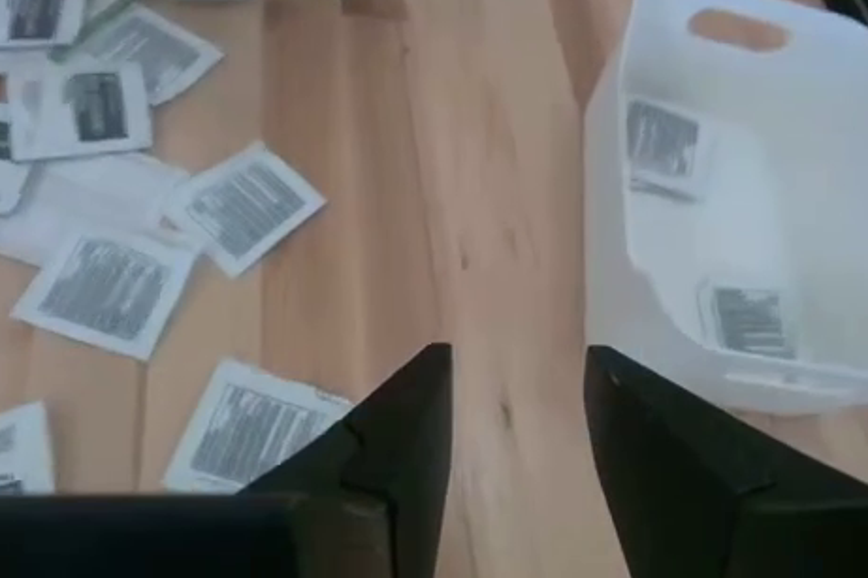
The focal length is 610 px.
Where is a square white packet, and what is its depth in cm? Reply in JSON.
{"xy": [241, 206], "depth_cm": 28.1}
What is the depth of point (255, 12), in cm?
33.2
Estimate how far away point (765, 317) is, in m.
0.313
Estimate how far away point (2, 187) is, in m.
0.259
